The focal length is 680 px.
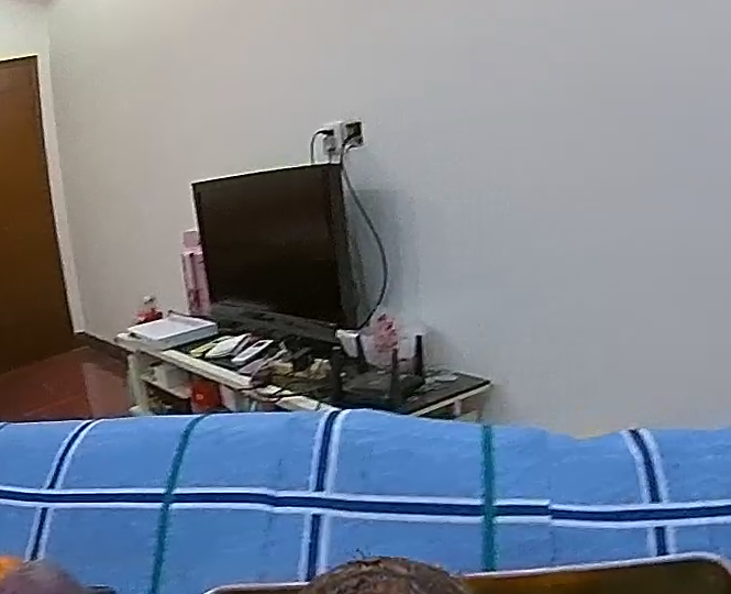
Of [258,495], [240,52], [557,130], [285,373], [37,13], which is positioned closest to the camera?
[258,495]

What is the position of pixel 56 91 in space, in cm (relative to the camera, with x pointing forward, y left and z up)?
(403.8, 200.4, 146.8)

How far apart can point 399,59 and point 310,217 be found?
486 millimetres

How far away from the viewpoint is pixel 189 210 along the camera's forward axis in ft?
8.95

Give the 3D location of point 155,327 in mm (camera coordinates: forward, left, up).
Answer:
(2421, 772, -89)

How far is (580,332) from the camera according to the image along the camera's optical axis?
1.38m

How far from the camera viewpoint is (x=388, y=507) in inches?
11.41

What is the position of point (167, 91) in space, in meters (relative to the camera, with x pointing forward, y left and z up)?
(2.711, 0.822, 0.906)

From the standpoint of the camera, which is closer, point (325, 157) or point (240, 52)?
point (325, 157)

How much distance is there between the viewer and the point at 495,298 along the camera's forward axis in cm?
155.1

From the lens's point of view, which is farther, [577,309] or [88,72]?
[88,72]

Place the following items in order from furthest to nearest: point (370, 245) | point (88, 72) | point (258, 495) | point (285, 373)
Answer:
point (88, 72)
point (370, 245)
point (285, 373)
point (258, 495)

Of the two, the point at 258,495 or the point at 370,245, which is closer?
the point at 258,495

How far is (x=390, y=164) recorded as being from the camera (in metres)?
1.76

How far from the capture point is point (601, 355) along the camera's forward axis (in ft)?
4.42

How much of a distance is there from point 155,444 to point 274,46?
1959 millimetres

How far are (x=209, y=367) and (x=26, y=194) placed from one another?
296.3 cm

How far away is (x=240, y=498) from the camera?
307mm

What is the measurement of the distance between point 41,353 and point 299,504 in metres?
4.48

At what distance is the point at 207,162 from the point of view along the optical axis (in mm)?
2536

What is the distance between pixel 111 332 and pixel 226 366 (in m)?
2.26

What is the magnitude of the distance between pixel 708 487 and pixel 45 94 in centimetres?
475.4

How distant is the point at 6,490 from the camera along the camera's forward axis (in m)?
0.34
